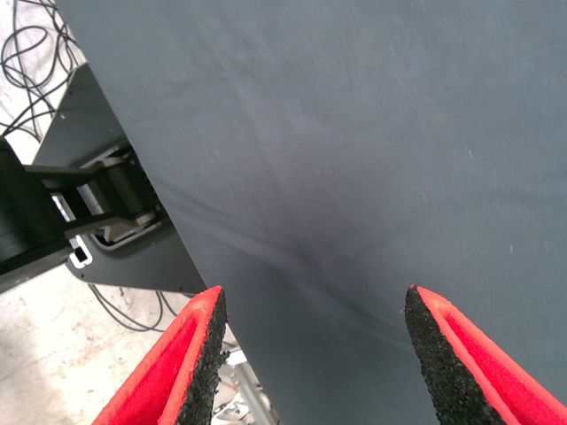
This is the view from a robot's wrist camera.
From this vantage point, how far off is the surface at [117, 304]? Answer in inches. 53.5 in, roughly.
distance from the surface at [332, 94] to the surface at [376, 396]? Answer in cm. That's roughly 18.1 cm.
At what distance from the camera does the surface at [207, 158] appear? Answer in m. Approximately 0.195 m.
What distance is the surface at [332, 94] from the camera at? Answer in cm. The depth is 17.6 cm.
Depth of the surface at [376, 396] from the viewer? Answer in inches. That's 8.3 in.
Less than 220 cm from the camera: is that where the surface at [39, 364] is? yes
